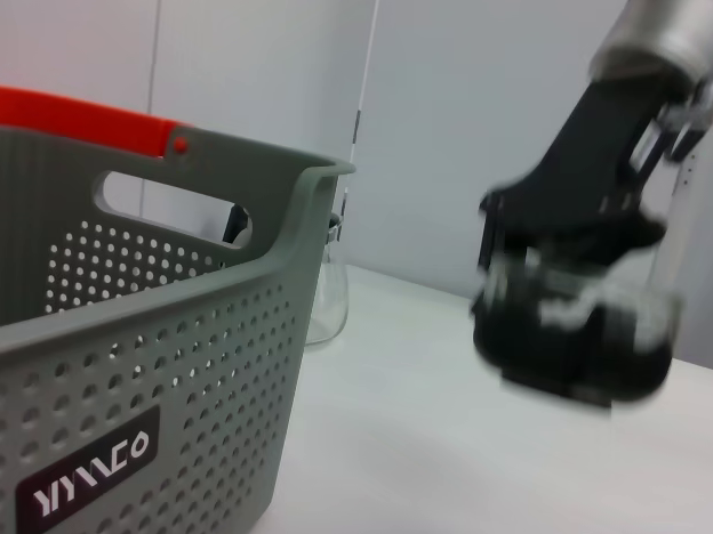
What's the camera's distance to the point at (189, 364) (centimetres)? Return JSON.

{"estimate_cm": 24.7}

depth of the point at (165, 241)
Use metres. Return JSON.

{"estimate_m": 0.420}

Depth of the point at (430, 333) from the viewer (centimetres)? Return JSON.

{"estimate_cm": 73.1}

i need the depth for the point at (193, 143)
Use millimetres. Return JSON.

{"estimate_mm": 400}

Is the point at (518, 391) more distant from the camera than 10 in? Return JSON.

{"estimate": true}

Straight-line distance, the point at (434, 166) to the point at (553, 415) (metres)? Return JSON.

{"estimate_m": 0.417}

